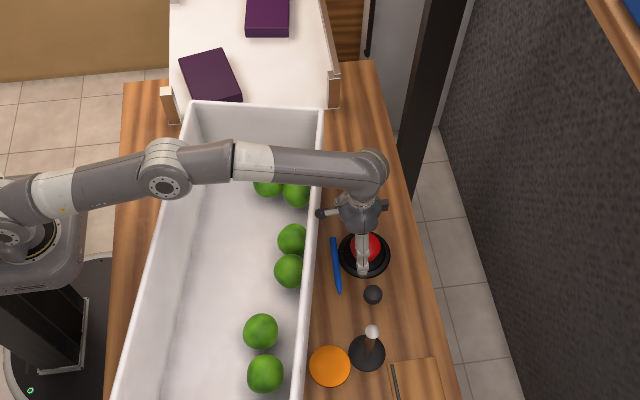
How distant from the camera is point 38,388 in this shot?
1733mm

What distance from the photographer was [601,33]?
1.297m

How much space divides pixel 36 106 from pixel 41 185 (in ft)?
5.949

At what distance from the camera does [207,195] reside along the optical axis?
1556 mm

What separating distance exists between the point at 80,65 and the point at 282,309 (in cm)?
196.7

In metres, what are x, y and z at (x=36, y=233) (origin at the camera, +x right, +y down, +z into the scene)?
(-0.656, 0.078, 1.289)

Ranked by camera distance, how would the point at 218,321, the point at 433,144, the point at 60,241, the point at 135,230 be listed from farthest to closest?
the point at 433,144
the point at 135,230
the point at 218,321
the point at 60,241

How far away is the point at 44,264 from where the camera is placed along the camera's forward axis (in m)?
1.248

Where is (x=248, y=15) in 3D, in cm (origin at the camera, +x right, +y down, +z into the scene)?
(-24.4, -62.9, 189.9)

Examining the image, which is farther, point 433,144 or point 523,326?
point 433,144

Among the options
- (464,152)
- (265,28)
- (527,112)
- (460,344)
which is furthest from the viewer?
(464,152)

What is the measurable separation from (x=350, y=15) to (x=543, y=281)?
1.205 m

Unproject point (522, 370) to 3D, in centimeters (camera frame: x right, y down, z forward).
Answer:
(71.6, 60.3, 196.9)

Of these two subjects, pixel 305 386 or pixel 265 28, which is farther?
pixel 265 28

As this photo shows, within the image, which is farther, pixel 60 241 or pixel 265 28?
pixel 265 28

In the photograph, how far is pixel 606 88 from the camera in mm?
1302

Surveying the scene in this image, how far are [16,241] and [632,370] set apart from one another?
56.29 inches

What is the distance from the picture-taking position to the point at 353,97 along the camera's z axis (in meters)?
1.767

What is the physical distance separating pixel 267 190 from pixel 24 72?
74.23 inches

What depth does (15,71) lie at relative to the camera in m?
2.710

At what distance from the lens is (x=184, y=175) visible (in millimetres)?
1074

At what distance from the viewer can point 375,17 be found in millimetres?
2024

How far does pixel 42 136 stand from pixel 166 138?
5.892 ft
